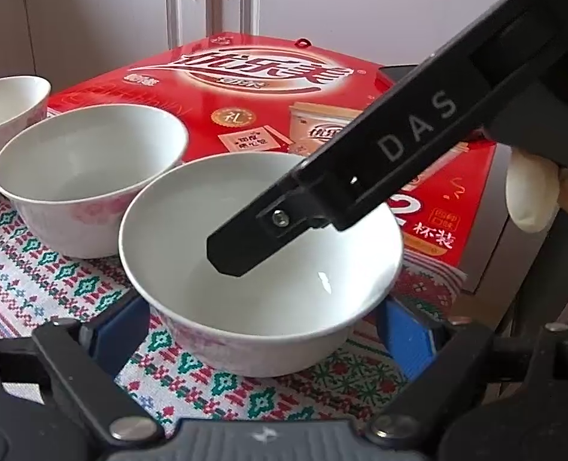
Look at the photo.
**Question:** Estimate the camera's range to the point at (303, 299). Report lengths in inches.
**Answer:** Roughly 7.0 in.

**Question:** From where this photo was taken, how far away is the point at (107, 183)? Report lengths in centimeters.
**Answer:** Approximately 26.1 cm.

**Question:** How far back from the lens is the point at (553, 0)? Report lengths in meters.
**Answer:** 0.092 m, roughly.

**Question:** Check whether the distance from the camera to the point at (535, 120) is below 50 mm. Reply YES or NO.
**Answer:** NO.

